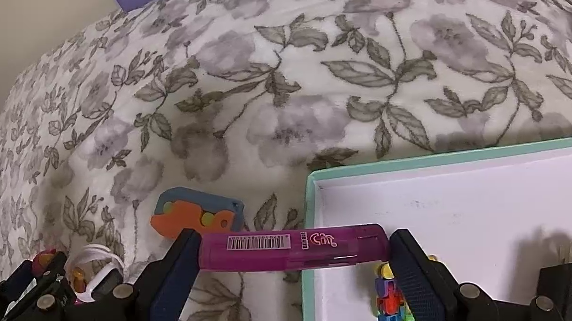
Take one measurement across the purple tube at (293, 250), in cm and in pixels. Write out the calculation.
True size: about 1.6 cm
Endpoints: (292, 229), (294, 269)
Size in pixels = sqrt((294 - 292)^2 + (269 - 229)^2) = 40 px
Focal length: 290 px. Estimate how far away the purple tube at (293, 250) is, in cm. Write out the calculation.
Depth = focal length * true size / size in pixels = 290 * 1.6 / 40 = 11.6 cm
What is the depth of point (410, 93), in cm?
20.5
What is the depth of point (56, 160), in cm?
29.2
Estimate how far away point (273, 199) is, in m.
0.203
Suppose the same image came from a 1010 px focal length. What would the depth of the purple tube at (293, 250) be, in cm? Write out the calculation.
Depth = focal length * true size / size in pixels = 1010 * 1.6 / 40 = 40.4 cm
